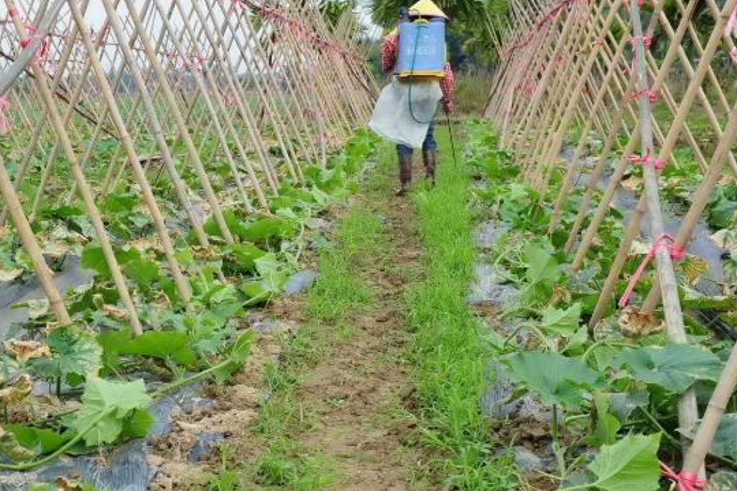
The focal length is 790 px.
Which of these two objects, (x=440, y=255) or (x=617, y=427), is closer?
(x=617, y=427)

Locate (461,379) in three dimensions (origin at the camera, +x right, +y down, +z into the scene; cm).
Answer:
(35, 51, 299)

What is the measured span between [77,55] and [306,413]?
11276 mm

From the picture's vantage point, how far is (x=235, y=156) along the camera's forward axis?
8.80 metres

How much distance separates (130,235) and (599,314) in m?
2.47

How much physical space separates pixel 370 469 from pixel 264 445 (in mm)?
378

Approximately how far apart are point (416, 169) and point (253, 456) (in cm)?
732

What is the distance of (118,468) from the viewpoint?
2257mm

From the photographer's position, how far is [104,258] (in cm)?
320

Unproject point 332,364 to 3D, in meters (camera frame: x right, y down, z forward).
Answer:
(-0.16, 0.52, 3.45)

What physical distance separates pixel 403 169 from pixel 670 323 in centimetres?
513

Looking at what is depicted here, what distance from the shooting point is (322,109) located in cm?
1049

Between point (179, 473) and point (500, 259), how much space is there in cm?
249

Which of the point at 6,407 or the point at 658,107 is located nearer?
the point at 6,407

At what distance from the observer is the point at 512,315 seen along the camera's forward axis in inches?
140

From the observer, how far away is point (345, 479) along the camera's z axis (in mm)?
2505

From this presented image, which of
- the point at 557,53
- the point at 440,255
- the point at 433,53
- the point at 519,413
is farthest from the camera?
the point at 433,53

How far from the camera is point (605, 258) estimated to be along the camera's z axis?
3.74 meters

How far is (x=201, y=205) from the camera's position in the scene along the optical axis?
5449 millimetres

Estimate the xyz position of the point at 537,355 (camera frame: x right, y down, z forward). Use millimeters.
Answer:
(487, 318, 2292)

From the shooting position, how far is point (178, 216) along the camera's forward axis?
5039mm

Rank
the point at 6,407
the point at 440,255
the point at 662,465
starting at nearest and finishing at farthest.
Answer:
the point at 662,465 → the point at 6,407 → the point at 440,255
